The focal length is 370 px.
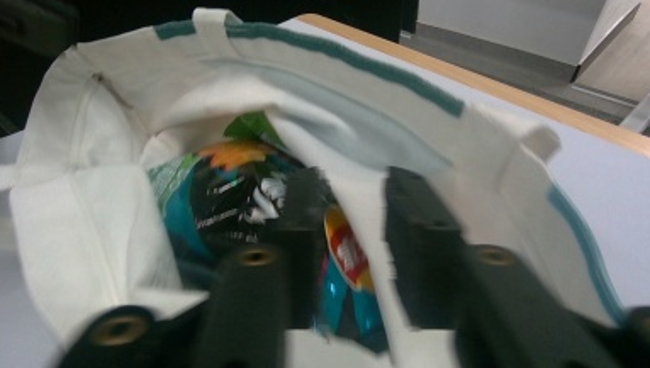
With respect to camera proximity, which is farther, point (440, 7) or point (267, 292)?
point (440, 7)

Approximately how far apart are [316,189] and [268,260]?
0.101 feet

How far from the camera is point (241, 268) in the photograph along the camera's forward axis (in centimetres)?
6.7

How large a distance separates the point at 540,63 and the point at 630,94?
34.9 centimetres

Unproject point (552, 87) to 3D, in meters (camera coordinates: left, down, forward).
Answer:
(-0.948, -0.404, 1.530)

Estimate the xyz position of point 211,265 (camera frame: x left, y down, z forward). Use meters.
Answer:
(0.060, 0.043, 0.194)

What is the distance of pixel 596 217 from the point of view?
27.9 centimetres

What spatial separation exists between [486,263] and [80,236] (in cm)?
20.1

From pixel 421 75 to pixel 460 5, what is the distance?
1490 mm

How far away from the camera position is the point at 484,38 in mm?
1691

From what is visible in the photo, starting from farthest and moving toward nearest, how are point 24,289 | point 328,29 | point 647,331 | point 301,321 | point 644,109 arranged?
point 644,109 → point 328,29 → point 24,289 → point 301,321 → point 647,331

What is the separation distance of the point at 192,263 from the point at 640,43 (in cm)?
226.4

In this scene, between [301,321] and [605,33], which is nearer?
[301,321]

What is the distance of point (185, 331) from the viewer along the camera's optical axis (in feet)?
0.20

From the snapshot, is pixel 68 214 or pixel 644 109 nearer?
pixel 68 214

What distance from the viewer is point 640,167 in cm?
31.2

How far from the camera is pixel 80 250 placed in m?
0.19

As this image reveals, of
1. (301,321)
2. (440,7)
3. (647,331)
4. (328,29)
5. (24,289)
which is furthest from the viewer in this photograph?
(440,7)

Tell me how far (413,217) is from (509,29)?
1.84 m

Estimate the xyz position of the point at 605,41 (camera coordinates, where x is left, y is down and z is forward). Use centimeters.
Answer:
(-125.9, -64.2, 164.6)

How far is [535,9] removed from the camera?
4.876 feet

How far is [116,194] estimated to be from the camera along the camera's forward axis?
21.1 cm

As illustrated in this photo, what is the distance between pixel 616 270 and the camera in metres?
0.25
